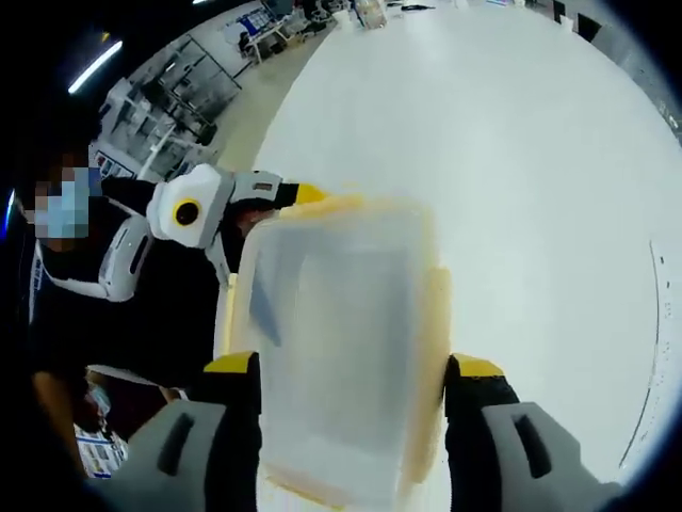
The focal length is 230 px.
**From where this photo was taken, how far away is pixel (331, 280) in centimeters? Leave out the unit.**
21.4

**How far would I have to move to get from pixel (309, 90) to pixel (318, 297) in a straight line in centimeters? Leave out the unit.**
42.6

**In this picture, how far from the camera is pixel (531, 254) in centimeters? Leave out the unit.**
14.8

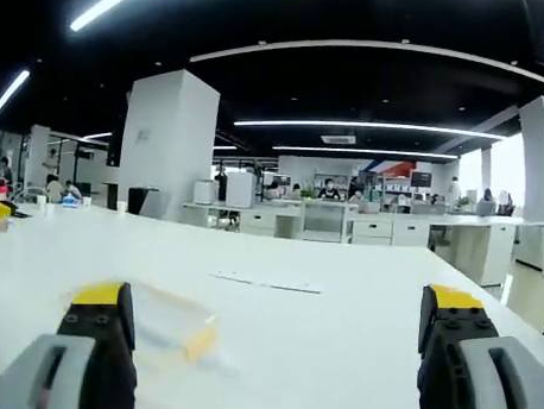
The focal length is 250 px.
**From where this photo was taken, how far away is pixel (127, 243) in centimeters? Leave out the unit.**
82.0

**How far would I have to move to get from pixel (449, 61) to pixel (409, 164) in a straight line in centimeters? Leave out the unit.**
323.9

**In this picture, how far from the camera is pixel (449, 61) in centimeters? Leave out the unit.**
222.7

